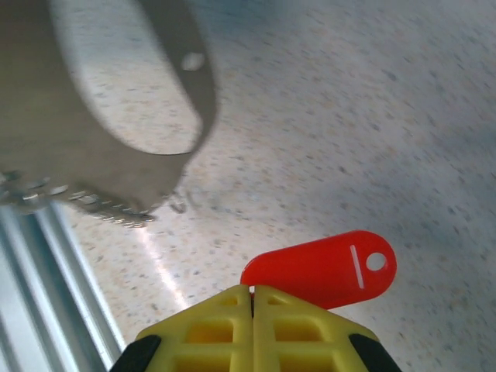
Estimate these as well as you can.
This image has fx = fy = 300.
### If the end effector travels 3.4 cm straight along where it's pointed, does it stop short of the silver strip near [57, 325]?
Yes.

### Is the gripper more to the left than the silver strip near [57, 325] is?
No.

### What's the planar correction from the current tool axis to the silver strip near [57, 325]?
Left 13.9 cm, down 11.1 cm.

